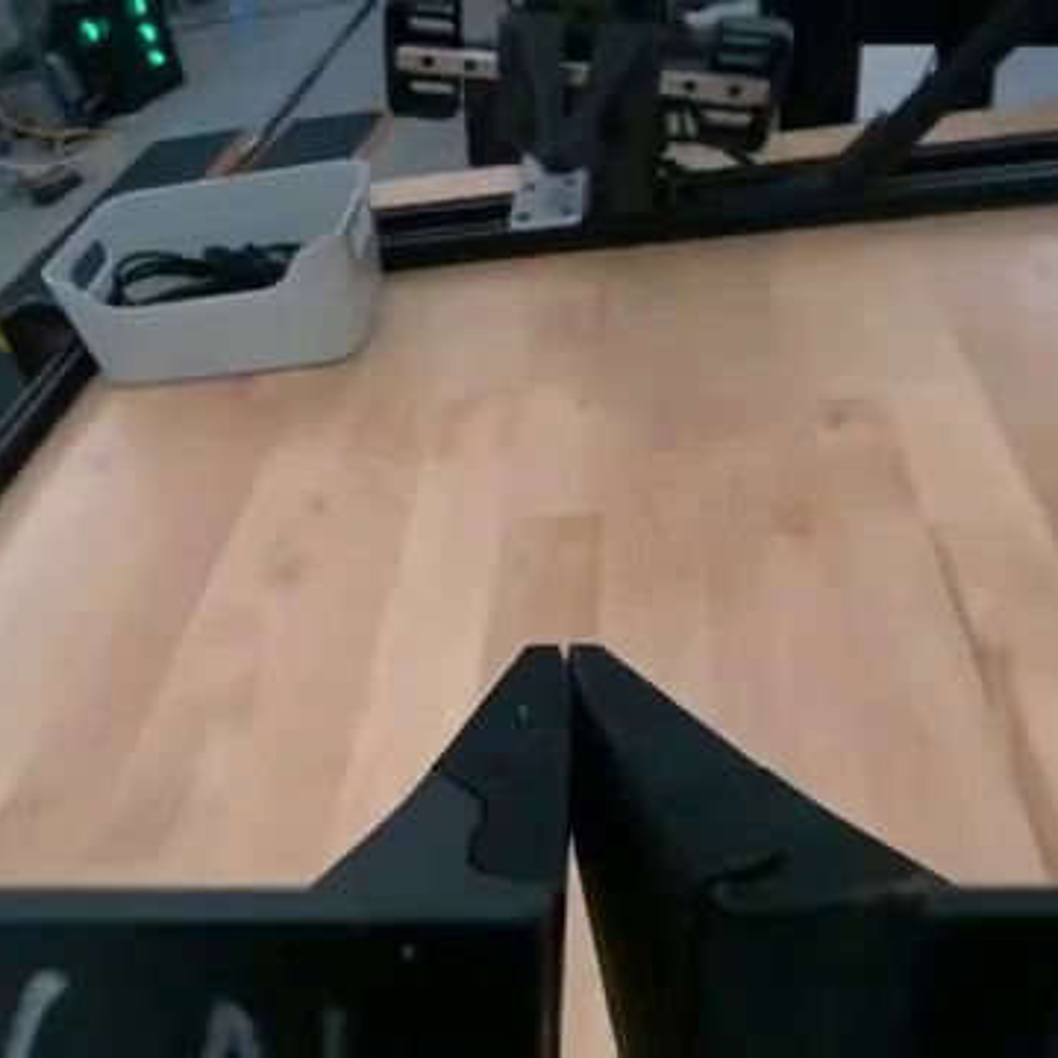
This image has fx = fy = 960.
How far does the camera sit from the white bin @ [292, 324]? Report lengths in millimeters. 579 millimeters
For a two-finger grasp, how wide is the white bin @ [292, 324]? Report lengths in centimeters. 19.6 centimeters
